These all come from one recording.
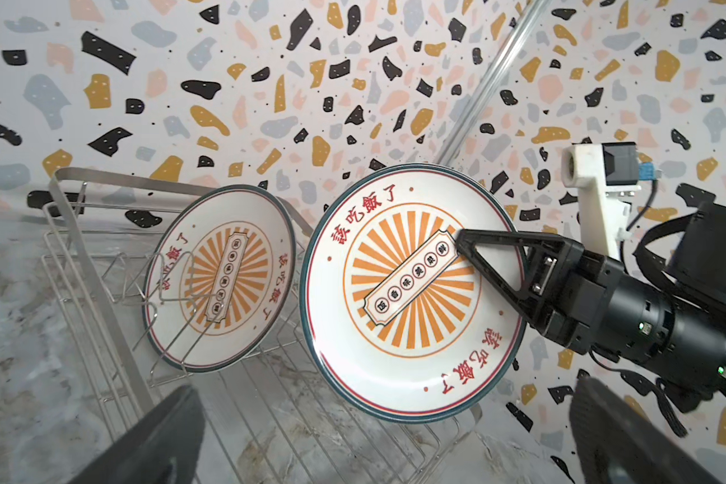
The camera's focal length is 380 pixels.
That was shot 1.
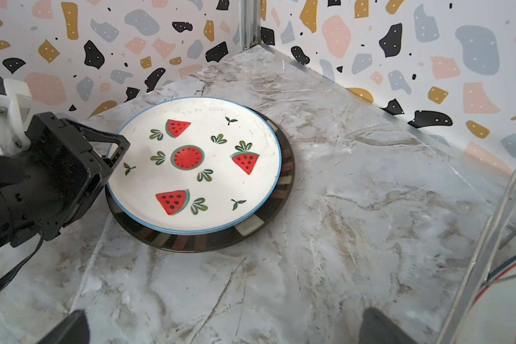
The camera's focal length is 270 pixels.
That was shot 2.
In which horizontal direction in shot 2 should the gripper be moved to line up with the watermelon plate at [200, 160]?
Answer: Left.
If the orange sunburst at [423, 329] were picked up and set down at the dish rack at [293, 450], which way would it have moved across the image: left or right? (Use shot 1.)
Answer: Left.
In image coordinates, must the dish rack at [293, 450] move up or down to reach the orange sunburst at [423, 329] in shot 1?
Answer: Up.
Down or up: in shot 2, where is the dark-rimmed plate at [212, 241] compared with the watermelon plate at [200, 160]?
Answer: Down.
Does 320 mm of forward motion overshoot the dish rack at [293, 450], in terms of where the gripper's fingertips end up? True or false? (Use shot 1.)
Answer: True.
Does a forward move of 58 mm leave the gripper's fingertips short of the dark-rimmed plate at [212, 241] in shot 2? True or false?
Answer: True.
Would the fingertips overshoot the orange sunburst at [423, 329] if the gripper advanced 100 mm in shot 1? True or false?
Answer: False.
